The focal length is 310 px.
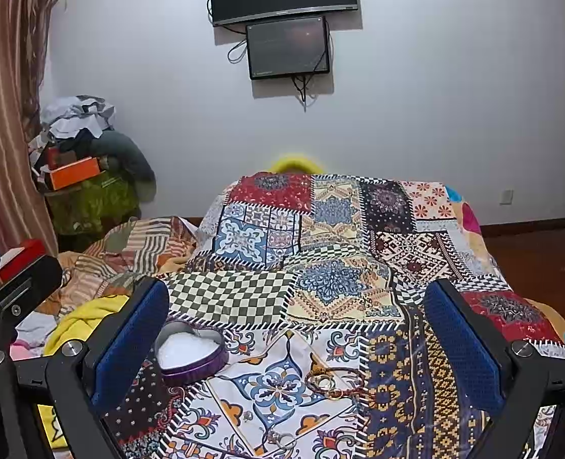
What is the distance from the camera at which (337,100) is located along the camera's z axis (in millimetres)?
1454

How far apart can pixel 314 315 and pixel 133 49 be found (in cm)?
180.9

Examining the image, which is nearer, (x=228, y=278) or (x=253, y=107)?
(x=228, y=278)

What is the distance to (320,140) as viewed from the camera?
1568 mm

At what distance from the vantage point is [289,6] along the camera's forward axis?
121.3 cm

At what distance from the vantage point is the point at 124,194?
1704 mm

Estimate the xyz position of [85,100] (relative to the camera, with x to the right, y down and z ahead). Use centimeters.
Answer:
(-113.3, -69.2, 140.5)

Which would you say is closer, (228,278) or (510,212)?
(228,278)

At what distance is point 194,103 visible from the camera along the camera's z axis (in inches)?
61.90

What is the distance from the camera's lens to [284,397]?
33.9 centimetres

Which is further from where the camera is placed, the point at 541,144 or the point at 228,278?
the point at 541,144

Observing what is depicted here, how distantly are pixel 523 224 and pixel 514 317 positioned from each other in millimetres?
1743

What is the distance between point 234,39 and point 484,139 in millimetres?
1452

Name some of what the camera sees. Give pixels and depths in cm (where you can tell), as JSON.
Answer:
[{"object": "small rings", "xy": [281, 438]}, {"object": "tin", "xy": [189, 354], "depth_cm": 38.5}, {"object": "bed", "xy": [422, 262], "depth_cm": 69.0}, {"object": "bracelets", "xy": [334, 382]}]

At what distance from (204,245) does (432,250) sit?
1.867 feet

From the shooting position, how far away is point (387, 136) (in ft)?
4.908

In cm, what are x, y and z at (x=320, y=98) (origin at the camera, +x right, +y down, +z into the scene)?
(19.1, -65.5, 146.1)

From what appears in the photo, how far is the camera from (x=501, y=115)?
51.69 inches
